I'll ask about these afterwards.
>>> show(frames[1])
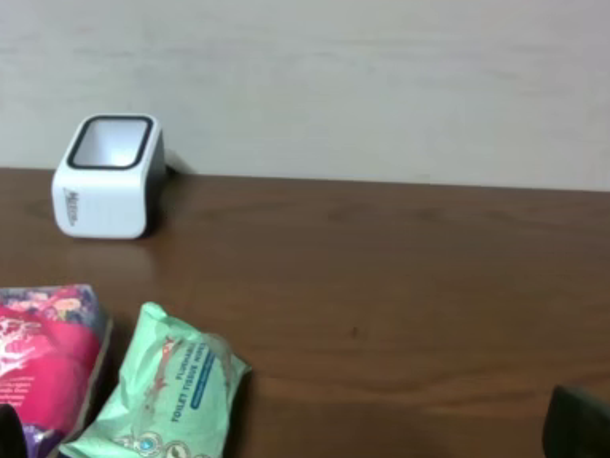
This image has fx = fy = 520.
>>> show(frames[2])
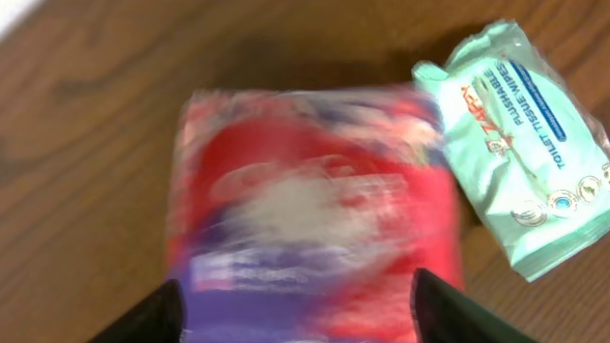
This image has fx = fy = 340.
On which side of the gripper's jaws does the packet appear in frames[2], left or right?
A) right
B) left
A)
